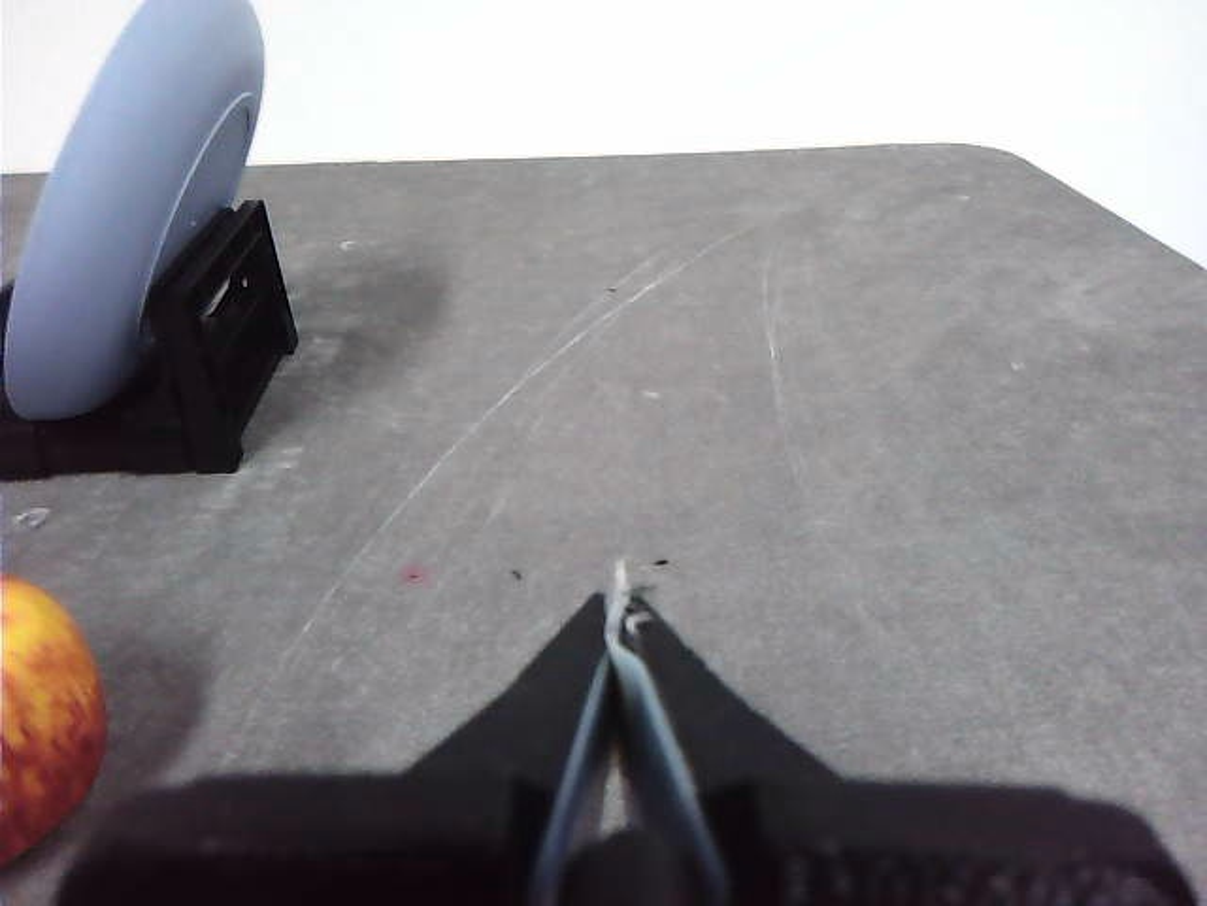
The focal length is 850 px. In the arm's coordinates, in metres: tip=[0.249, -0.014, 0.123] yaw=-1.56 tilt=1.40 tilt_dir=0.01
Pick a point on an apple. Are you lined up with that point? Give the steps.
Apple: pixel (38, 708)
Going straight down, the gripper lands: below the image
Error right in the image ≈ -0.137 m
Error up in the image ≈ 0.040 m
Image right, in the arm's axes = (cos(yaw), sin(yaw)) = (cos(-1.56), sin(-1.56)) = (0.011, -1.000)
Image up, in the arm's axes = (-sin(yaw), cos(yaw)) = (1.000, 0.011)
Move = error right × image right + error up × image up = -0.137 × (0.011, -1.000) + 0.040 × (1.000, 0.011) = (0.038, 0.137) m
New position = tip + move = (0.249, -0.014) + (0.038, 0.137) = (0.287, 0.123) m
Distance to move = √(0.038² + 0.137²) = 0.142 m
Lined up (within 0.02 m)? 0.142 ≥ 0.02, so no
